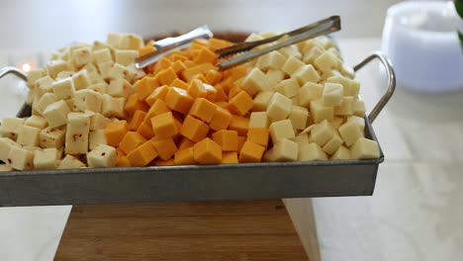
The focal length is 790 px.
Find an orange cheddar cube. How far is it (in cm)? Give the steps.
Location: (142, 154)
Opposite edges: (130, 161), (153, 147)
Apparent size = √((153 - 130)² + (161 - 147)²) = 27 px
Actual size ≈ 2.0 cm
Depth = focal length × actual size / apparent size = 790 × 2.0 / 27 = 58.5 cm
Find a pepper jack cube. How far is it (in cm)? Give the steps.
Location: (102, 156)
Opposite edges: (87, 159), (115, 154)
Apparent size = √((115 - 87)² + (159 - 154)²) = 28 px
Actual size ≈ 2.0 cm
Depth = focal length × actual size / apparent size = 790 × 2.0 / 28 = 56.4 cm
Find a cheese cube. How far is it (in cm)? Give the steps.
Location: (282, 151)
Opposite edges: (263, 157), (297, 147)
Apparent size = √((297 - 263)² + (157 - 147)²) = 35 px
Actual size ≈ 2.5 cm
Depth = focal length × actual size / apparent size = 790 × 2.5 / 35 = 56.4 cm
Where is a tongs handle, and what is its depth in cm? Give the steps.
Location: (290, 41)
Opposite edges: (217, 64), (339, 21)
Apparent size = √((339 - 217)² + (64 - 21)²) = 129 px
Actual size ≈ 10.7 cm
Depth = focal length × actual size / apparent size = 790 × 10.7 / 129 = 65.5 cm
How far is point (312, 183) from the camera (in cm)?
57.0
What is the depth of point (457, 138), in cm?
72.5
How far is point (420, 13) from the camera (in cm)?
78.9
